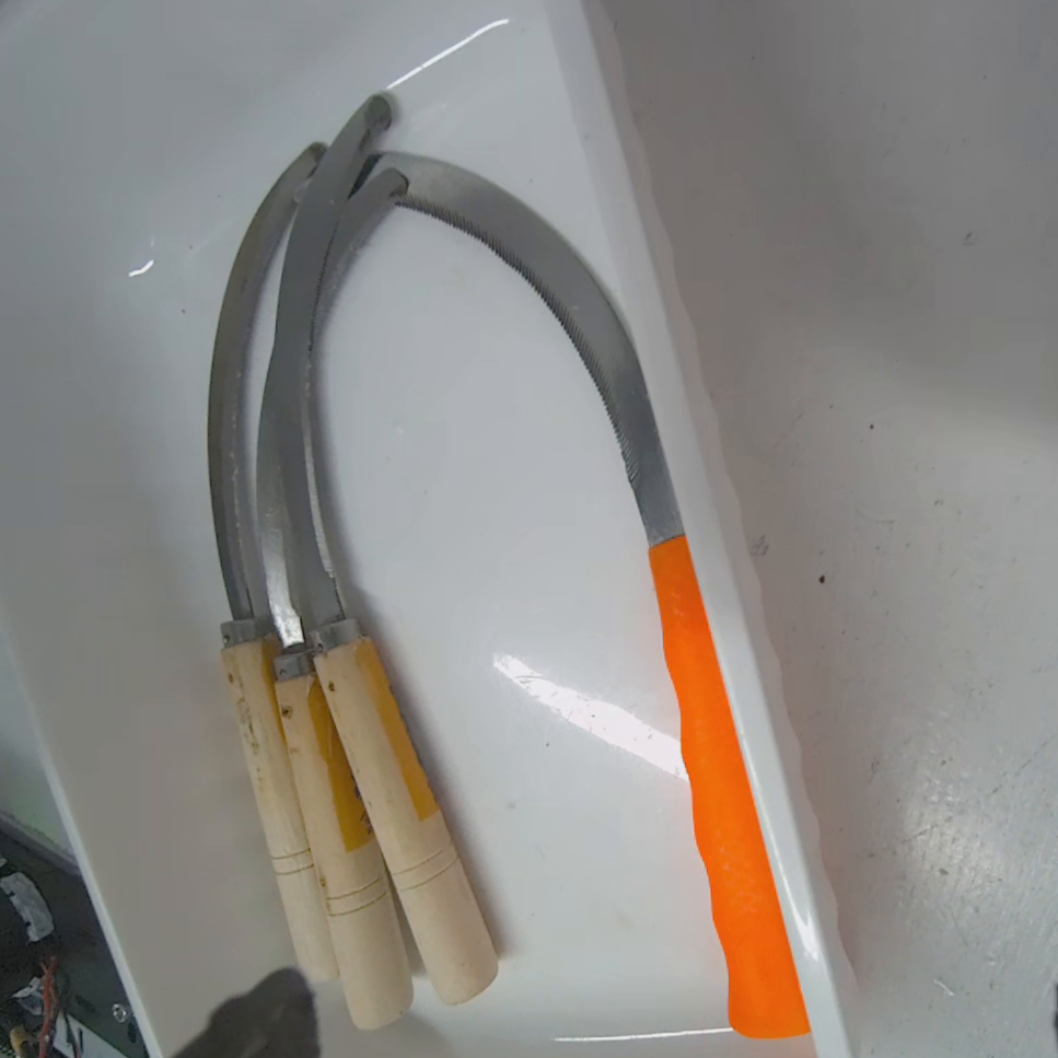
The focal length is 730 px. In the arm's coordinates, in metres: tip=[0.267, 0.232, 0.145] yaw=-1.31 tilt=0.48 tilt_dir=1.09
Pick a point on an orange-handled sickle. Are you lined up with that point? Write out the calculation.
Orange-handled sickle: at (428, 185)
Spot straight below the gripper: (790, 697)
Offset right in the picture ≈ -0.108 m
Offset up in the picture ≈ 0.138 m
Picture right, in the arm's axes = (cos(yaw), sin(yaw)) = (cos(-1.31), sin(-1.31)) = (0.258, -0.966)
Picture up, in the arm's axes = (-sin(yaw), cos(yaw)) = (0.966, 0.258)
Move = offset right × picture right + offset up × picture up = -0.108 × (0.258, -0.966) + 0.138 × (0.966, 0.258) = (0.105, 0.140) m
Goal = tip + move = (0.267, 0.232) + (0.105, 0.140) = (0.372, 0.372) m
Length of the move = √(0.105² + 0.140²) = 0.175 m
Lined up (within 0.02 m)? 0.175 ≥ 0.02, so no
